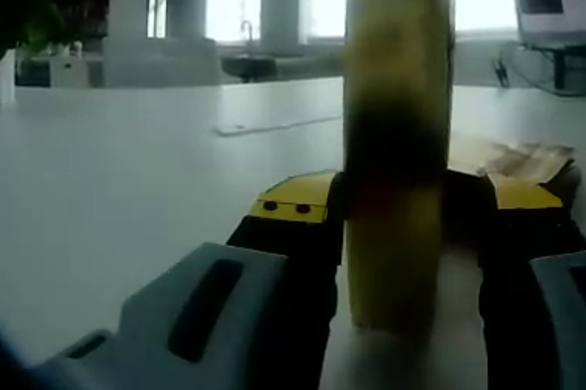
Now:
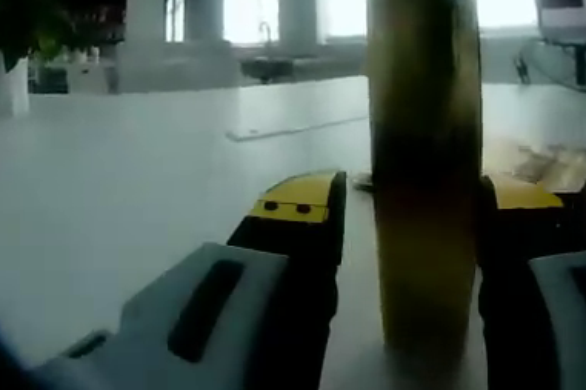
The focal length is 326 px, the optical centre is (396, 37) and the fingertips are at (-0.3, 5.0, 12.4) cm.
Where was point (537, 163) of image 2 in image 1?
[511, 158]
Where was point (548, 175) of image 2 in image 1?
[521, 169]
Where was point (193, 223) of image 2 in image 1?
[182, 214]
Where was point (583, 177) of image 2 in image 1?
[555, 170]
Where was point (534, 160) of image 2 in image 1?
[508, 156]
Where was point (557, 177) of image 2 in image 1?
[530, 171]
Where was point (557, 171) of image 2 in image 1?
[530, 165]
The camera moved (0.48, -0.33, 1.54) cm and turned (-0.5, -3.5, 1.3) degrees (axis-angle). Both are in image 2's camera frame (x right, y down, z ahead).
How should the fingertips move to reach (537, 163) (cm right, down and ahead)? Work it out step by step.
Match in image 1: (511, 158)
Lens distortion: too large to triangulate
Depth by eye ~ 23.3 cm
Right of the camera ~ 11.4 cm
Down from the camera ~ 10.3 cm
From the fingertips = (right, down, depth) - fingertips = (11.4, 10.3, 23.3) - (-0.3, 5.0, 12.4) = (11.7, 5.3, 10.9) cm
Between the fingers? no
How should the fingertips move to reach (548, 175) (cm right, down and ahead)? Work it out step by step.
Match in image 1: (521, 169)
Lens distortion: too large to triangulate
Depth by eye ~ 20.6 cm
Right of the camera ~ 11.2 cm
Down from the camera ~ 10.2 cm
From the fingertips = (right, down, depth) - fingertips = (11.2, 10.2, 20.6) - (-0.3, 5.0, 12.4) = (11.5, 5.2, 8.2) cm
Between the fingers? no
